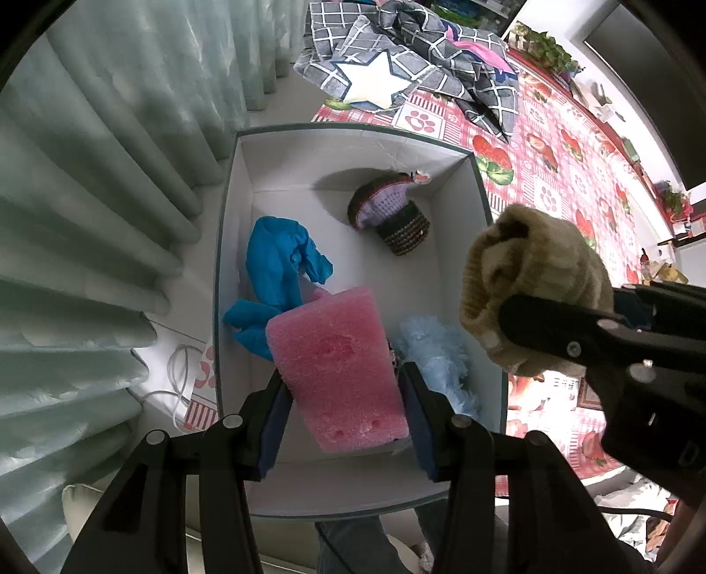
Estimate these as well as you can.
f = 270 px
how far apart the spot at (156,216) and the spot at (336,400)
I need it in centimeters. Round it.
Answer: 71 centimeters
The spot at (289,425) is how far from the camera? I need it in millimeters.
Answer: 232 millimeters
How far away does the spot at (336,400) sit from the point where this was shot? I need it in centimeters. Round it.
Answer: 10 centimeters
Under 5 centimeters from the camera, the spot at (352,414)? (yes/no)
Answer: no
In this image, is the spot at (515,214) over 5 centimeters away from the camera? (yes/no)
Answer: yes
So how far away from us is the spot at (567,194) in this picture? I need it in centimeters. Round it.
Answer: 34 centimeters
